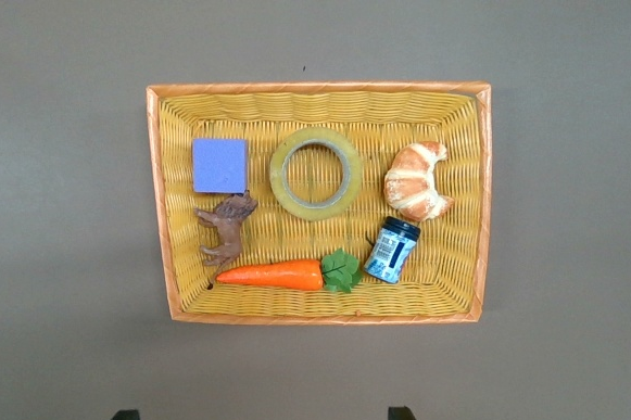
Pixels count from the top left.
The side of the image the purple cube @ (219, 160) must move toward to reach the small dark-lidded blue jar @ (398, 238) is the right.
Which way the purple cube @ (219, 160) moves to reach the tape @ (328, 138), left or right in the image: right.
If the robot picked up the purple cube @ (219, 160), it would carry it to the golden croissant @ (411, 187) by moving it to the right in the frame.
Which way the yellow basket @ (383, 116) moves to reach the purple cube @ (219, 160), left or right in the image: left.
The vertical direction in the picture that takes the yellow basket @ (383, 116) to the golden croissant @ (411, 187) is down.
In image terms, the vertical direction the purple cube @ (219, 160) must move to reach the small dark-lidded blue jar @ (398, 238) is down.
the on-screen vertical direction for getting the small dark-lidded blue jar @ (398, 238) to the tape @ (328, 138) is up
